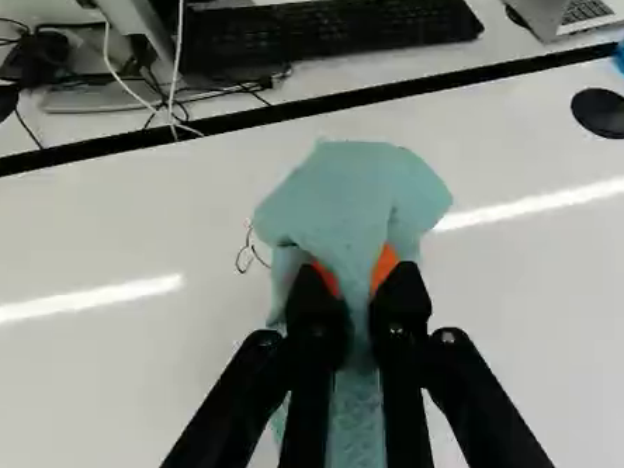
> Please report the distance between the lens and the towel. Measure in centimeters.
Around 14.6 cm.
> Can you measure the keyboard at (229, 38) to the towel at (359, 196), in centimeters?
Around 45.1 cm.
> From the image, estimate how long the keyboard at (229, 38) really is. Measure in centimeters.
Around 43.6 cm.
> How far from the camera would you say the keyboard at (229, 38) is, in centimeters?
Around 48.8 cm.
